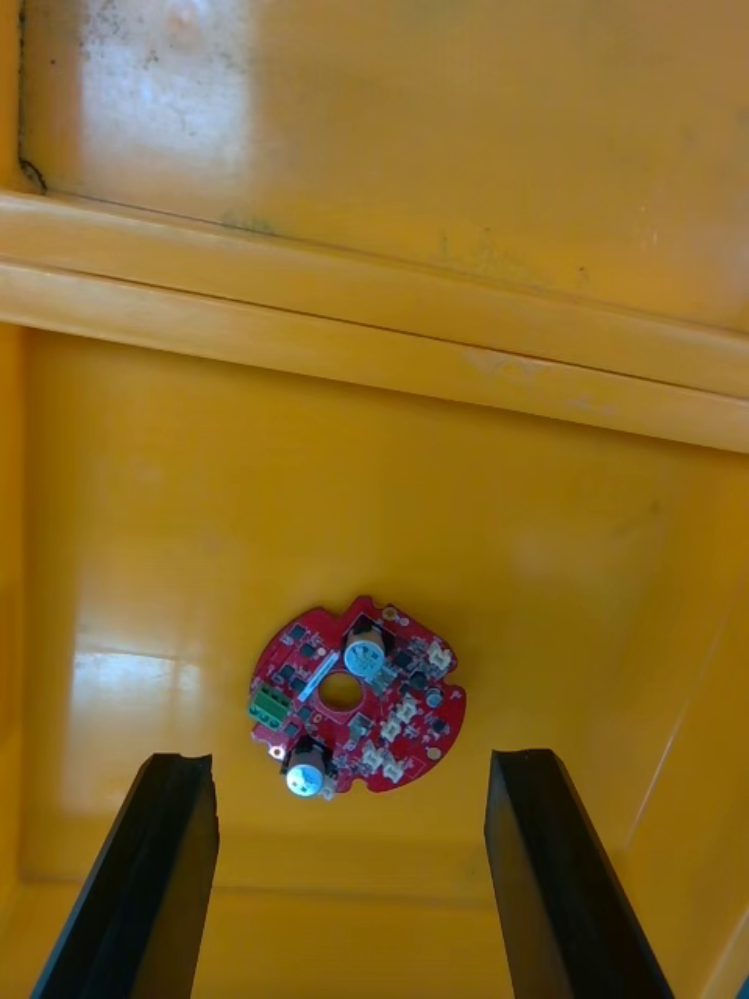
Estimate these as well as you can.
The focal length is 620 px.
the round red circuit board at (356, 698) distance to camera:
0.266 metres
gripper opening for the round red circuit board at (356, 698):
0.091 metres
